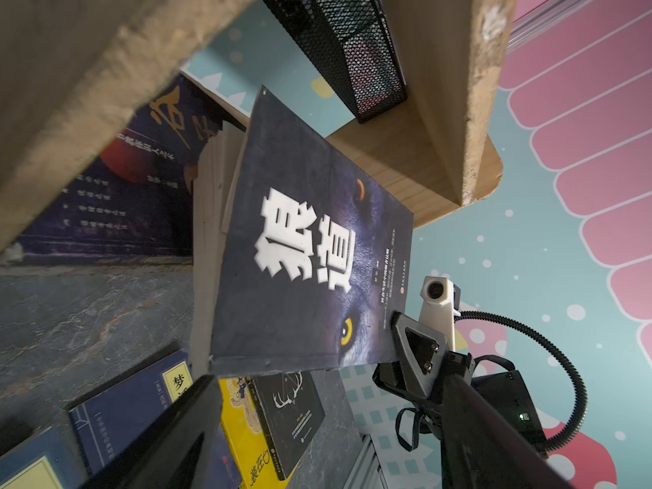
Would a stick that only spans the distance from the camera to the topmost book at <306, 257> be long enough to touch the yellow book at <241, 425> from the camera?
no
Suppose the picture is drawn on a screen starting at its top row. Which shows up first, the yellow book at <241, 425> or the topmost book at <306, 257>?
the topmost book
